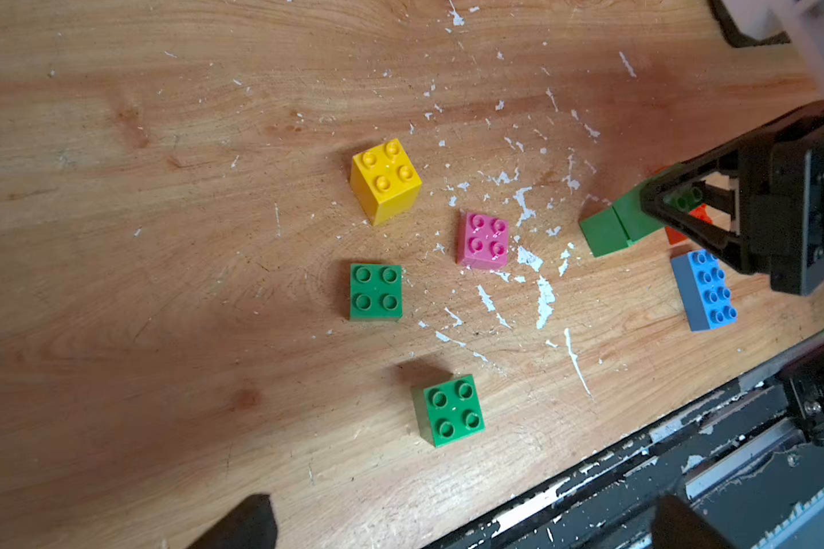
Prompt: how far to strafe and how far to raise or lower to aim at the yellow cube at pixel column 387, row 183
Answer in centimetres. Format: JSON Use signs: + is right and up.
Response: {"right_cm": -4.4, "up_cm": 4.0}

Prompt: tcp to the yellow cube at pixel column 387, row 183 along the approach axis, how far
Answer in centimetres. Format: JSON
Response: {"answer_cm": 17.3}

Prompt: How far is the pink cube at pixel column 482, row 247 from where the fingertips are, in centimetres? Format: JSON
Response: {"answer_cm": 18.6}

Prompt: How far is the blue brick from my fingertips, in centimetres? Format: JSON
Response: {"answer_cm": 31.0}

